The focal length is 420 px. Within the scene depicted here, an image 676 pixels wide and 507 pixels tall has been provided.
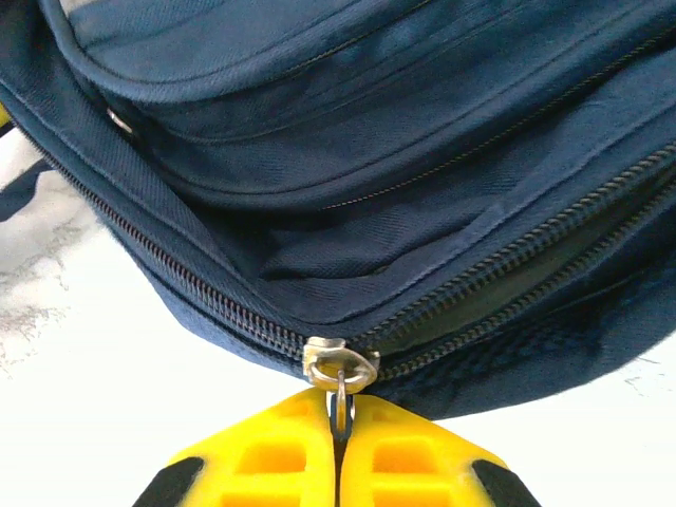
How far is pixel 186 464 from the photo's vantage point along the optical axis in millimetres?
62

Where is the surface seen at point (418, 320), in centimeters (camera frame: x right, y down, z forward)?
(1.5, 1.2, 7.8)

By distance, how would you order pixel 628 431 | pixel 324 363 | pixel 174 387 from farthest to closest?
pixel 174 387, pixel 628 431, pixel 324 363

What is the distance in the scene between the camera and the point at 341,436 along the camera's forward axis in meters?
0.071

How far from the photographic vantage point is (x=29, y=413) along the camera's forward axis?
0.204 m

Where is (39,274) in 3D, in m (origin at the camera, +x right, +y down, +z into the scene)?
(-0.159, 0.009, 0.219)

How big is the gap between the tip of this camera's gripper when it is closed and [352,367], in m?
0.021

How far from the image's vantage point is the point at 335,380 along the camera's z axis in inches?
3.09

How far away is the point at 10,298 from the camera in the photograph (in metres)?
0.220

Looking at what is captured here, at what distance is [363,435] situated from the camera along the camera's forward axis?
0.071 m

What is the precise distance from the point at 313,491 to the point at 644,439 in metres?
0.151

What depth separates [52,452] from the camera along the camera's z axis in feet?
0.648

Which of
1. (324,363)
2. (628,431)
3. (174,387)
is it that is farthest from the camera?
(174,387)

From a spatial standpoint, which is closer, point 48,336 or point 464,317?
point 464,317

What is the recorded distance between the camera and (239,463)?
64mm

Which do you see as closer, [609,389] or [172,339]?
[609,389]

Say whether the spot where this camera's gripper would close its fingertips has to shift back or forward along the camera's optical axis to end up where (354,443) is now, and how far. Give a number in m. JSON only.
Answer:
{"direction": "back", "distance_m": 0.025}

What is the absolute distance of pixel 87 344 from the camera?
205 mm

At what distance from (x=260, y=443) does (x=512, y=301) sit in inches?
2.17

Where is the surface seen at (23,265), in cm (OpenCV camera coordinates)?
(-17.0, 0.5, 22.3)

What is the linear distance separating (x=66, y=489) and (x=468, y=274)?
0.715ft

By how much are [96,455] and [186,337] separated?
6.9 cm

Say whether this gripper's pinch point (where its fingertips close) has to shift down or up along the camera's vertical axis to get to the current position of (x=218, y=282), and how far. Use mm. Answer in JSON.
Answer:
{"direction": "up", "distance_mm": 31}

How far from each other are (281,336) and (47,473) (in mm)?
194

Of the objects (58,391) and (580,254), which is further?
(58,391)

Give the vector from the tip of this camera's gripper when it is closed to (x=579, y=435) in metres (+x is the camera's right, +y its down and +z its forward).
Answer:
(0.089, 0.030, 0.060)
